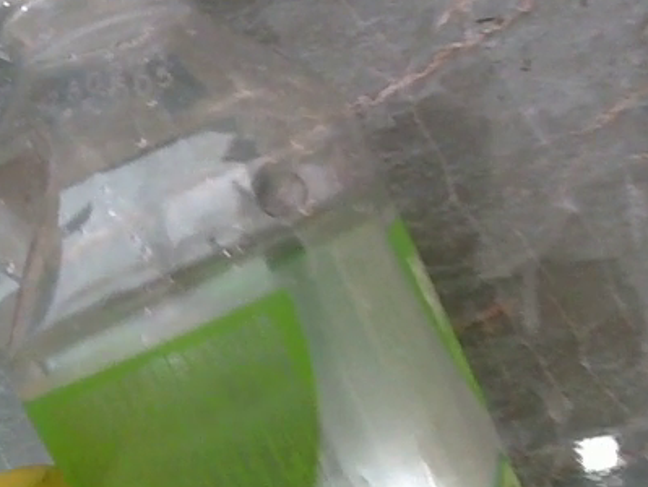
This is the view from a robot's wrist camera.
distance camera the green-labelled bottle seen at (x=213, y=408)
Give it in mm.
72 millimeters
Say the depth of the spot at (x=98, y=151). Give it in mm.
78 millimeters
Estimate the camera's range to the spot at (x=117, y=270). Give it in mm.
74 millimeters
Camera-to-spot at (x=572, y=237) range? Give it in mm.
120 millimeters
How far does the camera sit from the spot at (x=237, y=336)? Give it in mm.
71 millimeters
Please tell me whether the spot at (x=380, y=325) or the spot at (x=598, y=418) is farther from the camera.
The spot at (x=598, y=418)
